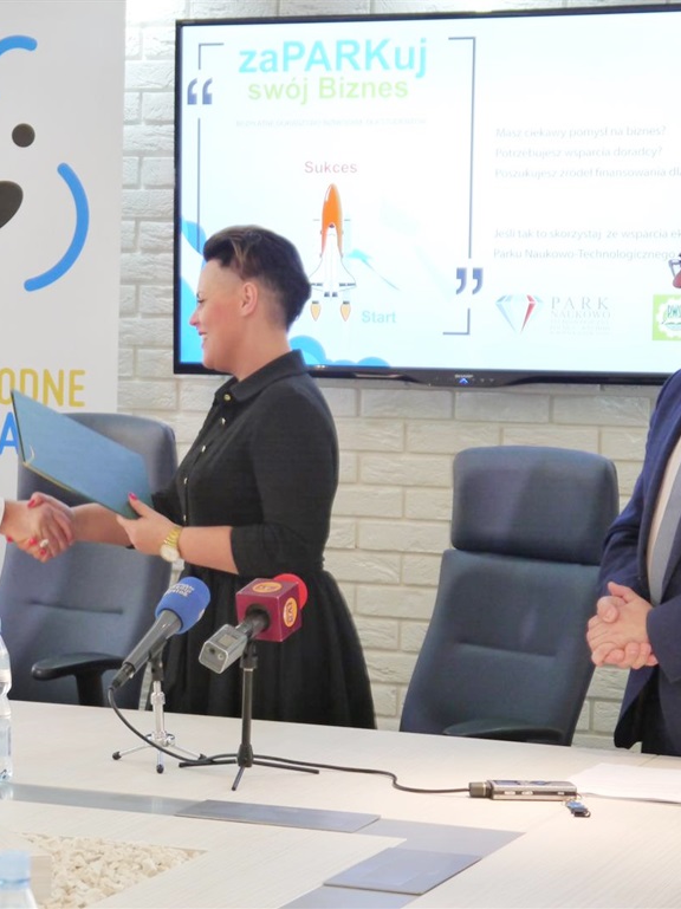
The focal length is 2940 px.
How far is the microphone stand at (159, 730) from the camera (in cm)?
445.4
